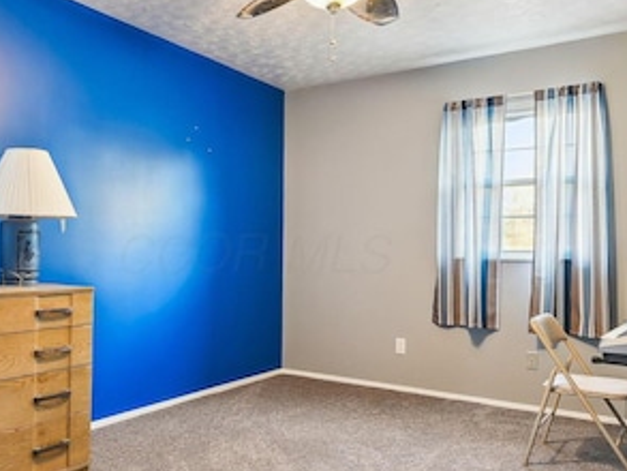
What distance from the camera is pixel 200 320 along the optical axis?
431 cm

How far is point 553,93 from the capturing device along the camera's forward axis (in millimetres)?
4113

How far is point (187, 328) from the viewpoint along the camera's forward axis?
419 cm

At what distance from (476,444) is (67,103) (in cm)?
295

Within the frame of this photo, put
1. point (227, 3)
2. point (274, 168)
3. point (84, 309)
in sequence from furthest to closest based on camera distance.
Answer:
point (274, 168) → point (227, 3) → point (84, 309)

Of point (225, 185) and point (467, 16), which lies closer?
point (467, 16)

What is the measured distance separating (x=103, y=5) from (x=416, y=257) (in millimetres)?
2772

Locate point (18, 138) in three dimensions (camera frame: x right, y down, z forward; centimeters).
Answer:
(-154, -51, 302)

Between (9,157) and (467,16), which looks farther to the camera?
(467,16)

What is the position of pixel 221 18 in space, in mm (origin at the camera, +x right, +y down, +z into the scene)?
(-567, -1299, 3629)

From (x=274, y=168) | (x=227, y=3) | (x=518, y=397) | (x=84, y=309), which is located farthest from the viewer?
(x=274, y=168)

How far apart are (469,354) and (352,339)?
0.94 meters

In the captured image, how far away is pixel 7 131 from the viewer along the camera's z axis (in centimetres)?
296

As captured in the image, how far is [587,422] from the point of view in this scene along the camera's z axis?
3934 mm

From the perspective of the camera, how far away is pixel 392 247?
15.6ft

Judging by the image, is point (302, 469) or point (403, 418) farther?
point (403, 418)

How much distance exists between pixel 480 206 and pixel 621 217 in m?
0.84

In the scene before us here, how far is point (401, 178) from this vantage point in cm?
473

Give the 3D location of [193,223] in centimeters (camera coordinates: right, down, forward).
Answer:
(-87, -8, 427)

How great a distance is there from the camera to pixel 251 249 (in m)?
4.87

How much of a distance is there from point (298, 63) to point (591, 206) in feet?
7.20

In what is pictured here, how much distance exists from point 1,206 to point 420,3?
7.97 feet

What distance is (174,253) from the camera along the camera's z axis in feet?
13.4
